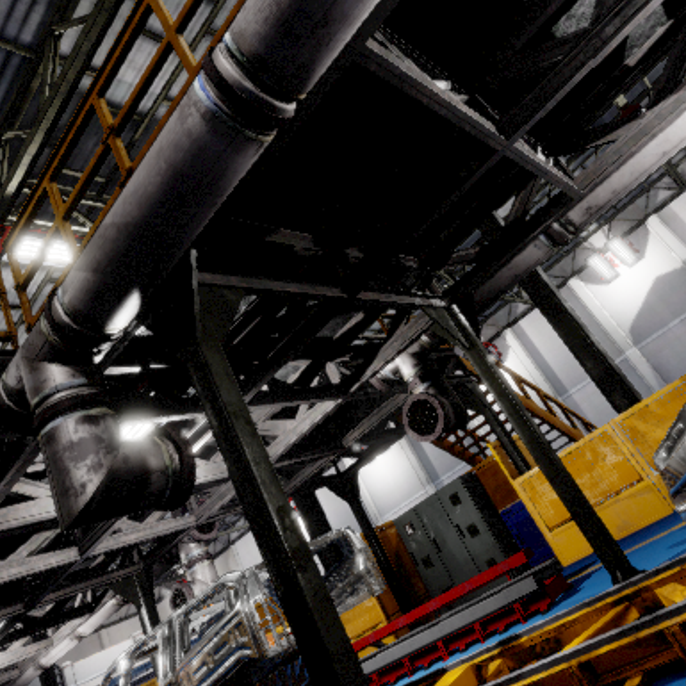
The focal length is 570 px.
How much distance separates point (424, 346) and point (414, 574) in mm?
7826

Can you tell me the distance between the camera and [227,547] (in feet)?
131

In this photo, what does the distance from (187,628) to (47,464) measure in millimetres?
2821

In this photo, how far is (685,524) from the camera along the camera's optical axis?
7.14 meters

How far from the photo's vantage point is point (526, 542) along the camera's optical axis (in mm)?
10720

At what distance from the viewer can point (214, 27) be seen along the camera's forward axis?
8594 mm

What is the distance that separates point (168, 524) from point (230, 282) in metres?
6.66

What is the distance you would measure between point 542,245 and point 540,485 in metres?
5.05

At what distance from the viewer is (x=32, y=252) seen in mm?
8965

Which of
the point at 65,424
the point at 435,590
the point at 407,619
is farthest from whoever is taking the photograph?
the point at 435,590

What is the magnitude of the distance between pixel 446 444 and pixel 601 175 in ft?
29.2

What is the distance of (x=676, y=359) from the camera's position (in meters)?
22.8

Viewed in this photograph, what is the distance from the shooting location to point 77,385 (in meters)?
3.90

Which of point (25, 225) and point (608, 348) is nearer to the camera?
point (25, 225)

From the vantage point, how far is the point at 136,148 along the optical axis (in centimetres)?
992

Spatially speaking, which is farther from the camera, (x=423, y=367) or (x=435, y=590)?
(x=435, y=590)

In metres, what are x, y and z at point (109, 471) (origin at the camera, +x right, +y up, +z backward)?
(-1.46, -0.78, -3.70)

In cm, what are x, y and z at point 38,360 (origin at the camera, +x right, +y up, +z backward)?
(-207, -10, -394)

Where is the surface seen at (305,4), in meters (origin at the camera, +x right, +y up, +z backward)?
(-0.17, 1.54, -2.45)

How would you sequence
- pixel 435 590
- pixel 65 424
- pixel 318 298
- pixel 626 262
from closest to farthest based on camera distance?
pixel 65 424 → pixel 318 298 → pixel 435 590 → pixel 626 262

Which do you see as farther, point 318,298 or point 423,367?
point 423,367

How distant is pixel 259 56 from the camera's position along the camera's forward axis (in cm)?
260

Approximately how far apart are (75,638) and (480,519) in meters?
9.07
